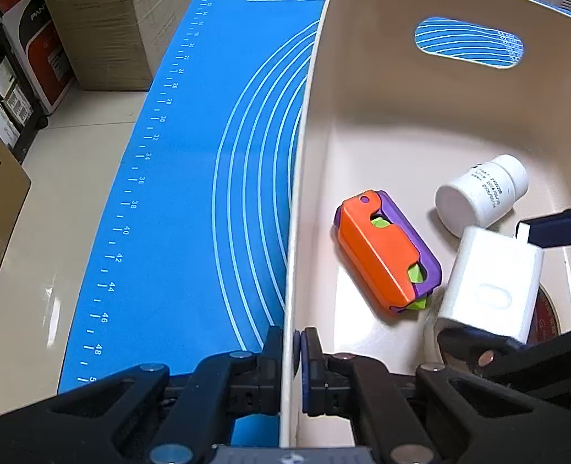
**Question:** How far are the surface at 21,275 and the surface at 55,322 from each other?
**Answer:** 14.9 cm

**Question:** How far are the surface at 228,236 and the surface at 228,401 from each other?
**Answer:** 16.8 cm

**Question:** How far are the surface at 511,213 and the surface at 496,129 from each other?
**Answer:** 7.3 cm

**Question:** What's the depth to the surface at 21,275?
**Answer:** The camera is 73.1 cm from the surface at 21,275.

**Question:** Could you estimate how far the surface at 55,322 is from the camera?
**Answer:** Somewhere near 68.6 cm.

